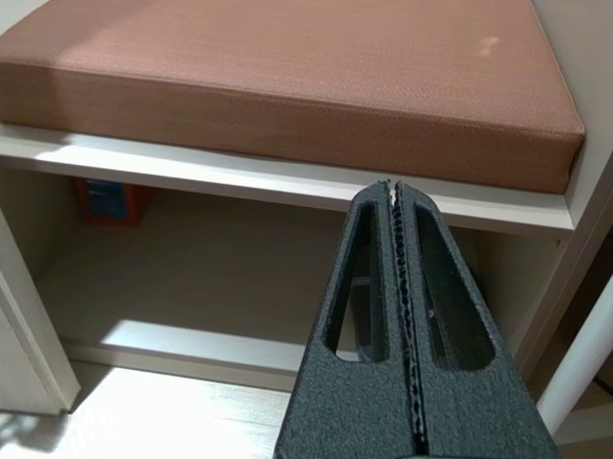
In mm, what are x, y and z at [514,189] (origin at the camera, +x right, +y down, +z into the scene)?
(243, -46, 620)

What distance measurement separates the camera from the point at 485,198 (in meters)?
0.611

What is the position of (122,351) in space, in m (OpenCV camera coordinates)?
(-0.293, 0.195, 0.882)

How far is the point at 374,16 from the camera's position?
0.750 m

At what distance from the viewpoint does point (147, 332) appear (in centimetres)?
89.4

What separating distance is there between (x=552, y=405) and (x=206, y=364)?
51.3cm

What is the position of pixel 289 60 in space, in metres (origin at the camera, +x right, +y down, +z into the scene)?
(-0.019, -0.198, 0.638)

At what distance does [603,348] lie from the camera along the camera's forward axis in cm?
57.8

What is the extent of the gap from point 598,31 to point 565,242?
236mm

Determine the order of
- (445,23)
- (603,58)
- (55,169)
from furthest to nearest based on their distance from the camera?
(445,23) > (55,169) > (603,58)

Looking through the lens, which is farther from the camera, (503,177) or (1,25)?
(1,25)

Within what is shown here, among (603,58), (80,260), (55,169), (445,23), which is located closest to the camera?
(603,58)

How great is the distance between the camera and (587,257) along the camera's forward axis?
59.7cm

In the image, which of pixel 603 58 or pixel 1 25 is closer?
pixel 603 58

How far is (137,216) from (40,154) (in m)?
0.411

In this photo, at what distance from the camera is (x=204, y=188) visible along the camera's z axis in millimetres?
623

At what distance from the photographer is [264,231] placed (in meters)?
1.052

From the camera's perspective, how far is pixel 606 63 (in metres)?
0.541

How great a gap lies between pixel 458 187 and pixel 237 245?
51.3 cm

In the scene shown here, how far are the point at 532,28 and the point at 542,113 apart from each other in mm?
242

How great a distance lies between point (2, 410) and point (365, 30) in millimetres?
778

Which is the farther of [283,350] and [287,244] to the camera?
[287,244]

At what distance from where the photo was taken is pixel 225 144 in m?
0.643
